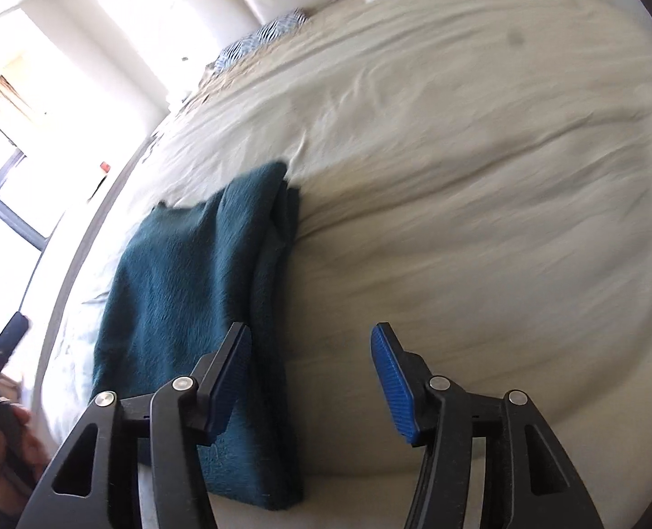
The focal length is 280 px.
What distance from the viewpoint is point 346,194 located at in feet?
0.70

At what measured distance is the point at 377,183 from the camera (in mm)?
205

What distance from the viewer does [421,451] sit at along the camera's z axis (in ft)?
0.35

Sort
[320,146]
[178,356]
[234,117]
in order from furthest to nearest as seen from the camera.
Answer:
[234,117] → [320,146] → [178,356]

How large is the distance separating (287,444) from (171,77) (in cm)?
251.9

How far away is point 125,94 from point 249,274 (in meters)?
2.40

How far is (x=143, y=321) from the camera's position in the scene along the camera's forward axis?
0.17 m

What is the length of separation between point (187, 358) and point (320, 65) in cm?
51.4

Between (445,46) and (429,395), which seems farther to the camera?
(445,46)

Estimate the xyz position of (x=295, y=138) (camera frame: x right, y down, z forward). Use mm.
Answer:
(-34, -146, 300)

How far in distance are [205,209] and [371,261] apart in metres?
0.14

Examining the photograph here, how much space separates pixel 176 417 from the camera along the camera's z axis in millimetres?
57

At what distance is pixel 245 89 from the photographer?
564 mm

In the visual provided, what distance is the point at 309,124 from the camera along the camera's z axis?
0.30 meters

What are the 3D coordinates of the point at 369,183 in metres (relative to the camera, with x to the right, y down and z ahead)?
(0.034, -0.063, 0.209)

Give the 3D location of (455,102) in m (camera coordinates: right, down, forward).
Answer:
(0.125, -0.151, 0.210)

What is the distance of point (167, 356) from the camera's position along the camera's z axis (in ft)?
0.49

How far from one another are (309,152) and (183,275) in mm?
176

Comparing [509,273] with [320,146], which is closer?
[509,273]

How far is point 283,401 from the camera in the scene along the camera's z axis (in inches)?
5.14

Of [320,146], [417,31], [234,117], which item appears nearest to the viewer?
[320,146]

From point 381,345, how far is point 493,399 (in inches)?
1.89

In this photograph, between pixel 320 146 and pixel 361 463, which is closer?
pixel 361 463
